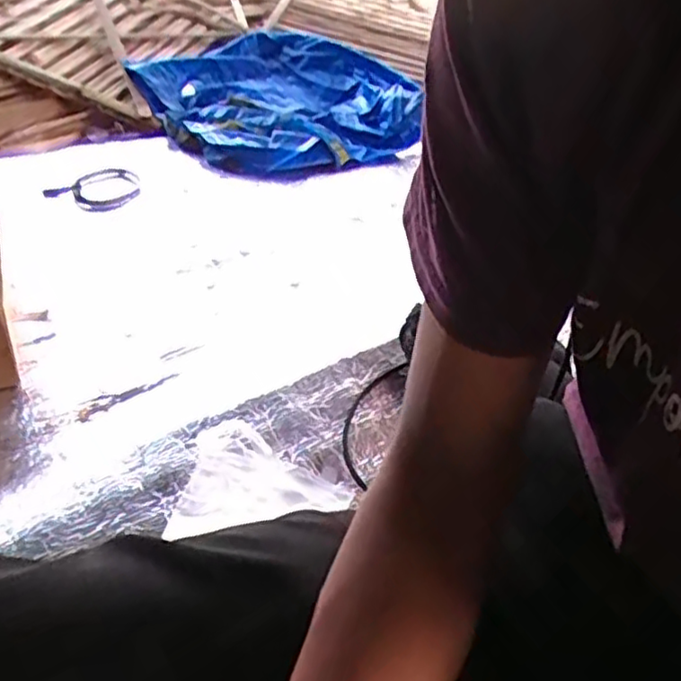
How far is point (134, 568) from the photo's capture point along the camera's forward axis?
37.9 cm

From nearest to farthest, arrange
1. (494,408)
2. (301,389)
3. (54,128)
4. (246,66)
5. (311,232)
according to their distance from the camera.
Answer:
(494,408) → (301,389) → (311,232) → (54,128) → (246,66)

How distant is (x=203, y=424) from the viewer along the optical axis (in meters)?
0.657

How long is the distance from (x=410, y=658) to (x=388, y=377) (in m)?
0.411

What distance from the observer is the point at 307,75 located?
1460 mm

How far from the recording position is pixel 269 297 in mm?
900

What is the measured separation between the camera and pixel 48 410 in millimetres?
685

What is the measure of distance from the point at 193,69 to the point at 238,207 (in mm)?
524

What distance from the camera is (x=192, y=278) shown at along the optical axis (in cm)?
88.8

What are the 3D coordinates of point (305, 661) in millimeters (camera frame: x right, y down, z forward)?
(-16, 152, 328)

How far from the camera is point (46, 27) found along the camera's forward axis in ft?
4.895

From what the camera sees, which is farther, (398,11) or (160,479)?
(398,11)

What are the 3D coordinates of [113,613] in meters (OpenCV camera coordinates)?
(-0.118, 0.142, 0.361)

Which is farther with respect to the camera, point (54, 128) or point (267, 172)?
point (54, 128)

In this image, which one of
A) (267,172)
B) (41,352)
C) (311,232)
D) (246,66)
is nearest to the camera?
(41,352)

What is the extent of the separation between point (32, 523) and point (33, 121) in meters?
0.943

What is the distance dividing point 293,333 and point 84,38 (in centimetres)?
99.5

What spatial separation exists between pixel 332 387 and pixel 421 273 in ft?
1.253

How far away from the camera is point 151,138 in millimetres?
1285

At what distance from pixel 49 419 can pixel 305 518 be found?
0.359 m

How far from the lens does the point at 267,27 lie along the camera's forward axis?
5.166 ft

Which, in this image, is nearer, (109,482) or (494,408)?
(494,408)

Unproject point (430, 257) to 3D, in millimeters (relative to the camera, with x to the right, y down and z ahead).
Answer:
(42, -39, 326)
